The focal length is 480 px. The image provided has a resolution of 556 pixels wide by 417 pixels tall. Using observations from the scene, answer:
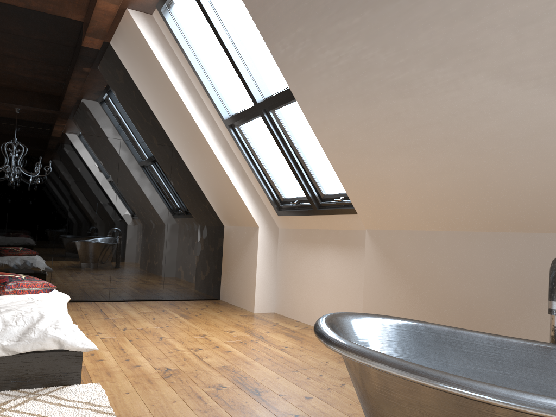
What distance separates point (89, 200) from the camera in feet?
19.0

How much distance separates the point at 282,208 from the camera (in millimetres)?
5414

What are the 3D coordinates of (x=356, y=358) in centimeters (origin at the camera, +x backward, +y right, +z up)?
(-151, 25, -47)

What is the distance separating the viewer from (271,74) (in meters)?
4.16

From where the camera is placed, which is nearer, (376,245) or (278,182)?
(376,245)

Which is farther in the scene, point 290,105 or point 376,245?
point 290,105

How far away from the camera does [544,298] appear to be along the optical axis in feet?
8.32

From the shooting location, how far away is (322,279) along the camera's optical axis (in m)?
4.86

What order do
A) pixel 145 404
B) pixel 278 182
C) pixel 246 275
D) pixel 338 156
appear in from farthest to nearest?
1. pixel 246 275
2. pixel 278 182
3. pixel 338 156
4. pixel 145 404

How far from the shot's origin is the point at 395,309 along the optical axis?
3.53m

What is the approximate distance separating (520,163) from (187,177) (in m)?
4.64

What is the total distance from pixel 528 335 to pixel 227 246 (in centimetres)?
437

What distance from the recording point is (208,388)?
281 cm

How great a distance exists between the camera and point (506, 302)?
2.73 m

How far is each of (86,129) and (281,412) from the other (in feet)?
14.9

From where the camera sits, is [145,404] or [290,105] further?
[290,105]

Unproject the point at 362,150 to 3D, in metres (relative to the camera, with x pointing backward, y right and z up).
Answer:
(-3.34, 0.59, 0.41)

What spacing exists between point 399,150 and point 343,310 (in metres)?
1.97

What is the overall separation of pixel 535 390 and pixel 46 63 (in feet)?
19.0

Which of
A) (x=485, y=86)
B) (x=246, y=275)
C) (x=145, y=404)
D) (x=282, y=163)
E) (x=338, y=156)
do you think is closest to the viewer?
(x=485, y=86)

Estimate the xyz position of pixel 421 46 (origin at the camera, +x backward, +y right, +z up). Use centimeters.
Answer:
(-249, 74, 84)

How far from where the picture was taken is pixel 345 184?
3.75 metres

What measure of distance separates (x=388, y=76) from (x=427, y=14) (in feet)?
1.54
